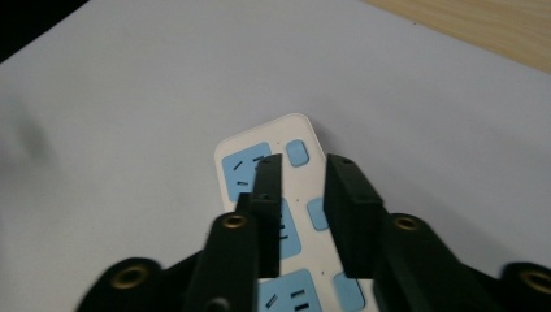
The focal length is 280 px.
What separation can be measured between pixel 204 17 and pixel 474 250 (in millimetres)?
325

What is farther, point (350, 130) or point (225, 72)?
point (225, 72)

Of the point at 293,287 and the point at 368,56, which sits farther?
the point at 368,56

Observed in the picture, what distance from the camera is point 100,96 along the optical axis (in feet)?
0.992

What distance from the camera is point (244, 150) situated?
190 mm

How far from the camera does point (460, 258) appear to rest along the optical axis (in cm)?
15.7

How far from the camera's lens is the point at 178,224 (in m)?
0.211

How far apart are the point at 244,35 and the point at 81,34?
244 millimetres

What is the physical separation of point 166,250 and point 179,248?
0.42 inches

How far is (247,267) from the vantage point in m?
0.056

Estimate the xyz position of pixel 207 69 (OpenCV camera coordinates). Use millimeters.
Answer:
(-67, -85, 278)

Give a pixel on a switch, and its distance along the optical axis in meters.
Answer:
[299, 152], 0.179 meters

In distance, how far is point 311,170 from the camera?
17.2 centimetres

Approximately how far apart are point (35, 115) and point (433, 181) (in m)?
0.402

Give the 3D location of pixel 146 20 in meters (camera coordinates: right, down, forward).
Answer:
(-0.159, -0.167, 0.346)

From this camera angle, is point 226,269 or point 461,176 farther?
point 461,176

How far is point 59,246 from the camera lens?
23.0 cm

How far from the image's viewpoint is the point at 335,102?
223mm
